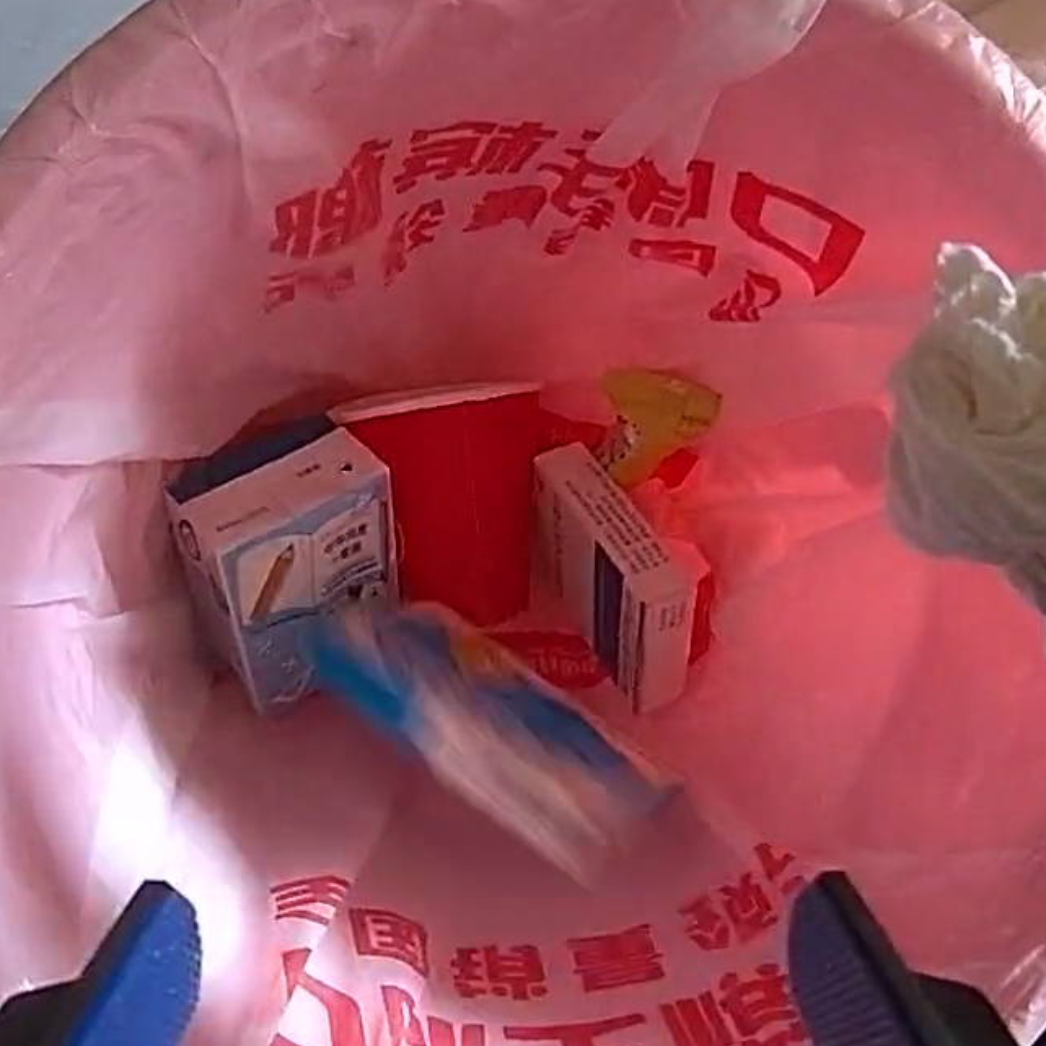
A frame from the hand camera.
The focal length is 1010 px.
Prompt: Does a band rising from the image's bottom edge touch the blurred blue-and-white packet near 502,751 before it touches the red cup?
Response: Yes

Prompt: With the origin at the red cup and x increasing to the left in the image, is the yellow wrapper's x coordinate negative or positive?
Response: Negative

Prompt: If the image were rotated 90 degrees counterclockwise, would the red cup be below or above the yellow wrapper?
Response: Below

